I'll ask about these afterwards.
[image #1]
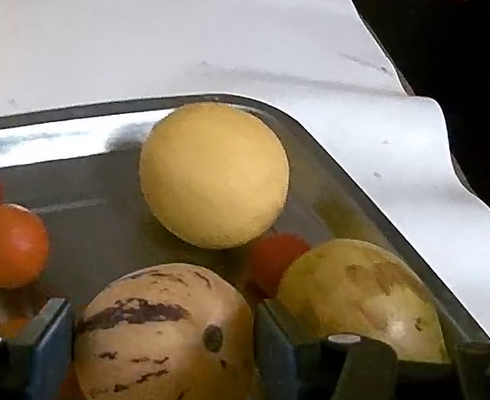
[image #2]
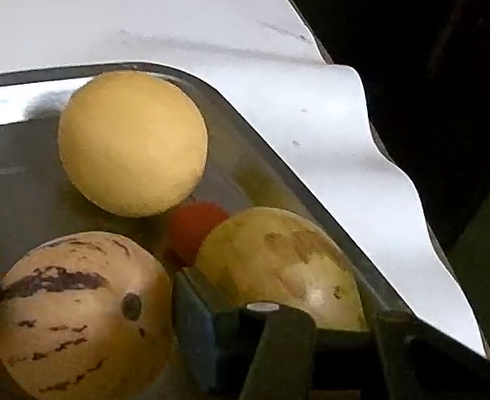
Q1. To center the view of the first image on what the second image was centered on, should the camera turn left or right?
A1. right

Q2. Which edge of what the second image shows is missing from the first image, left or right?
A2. right

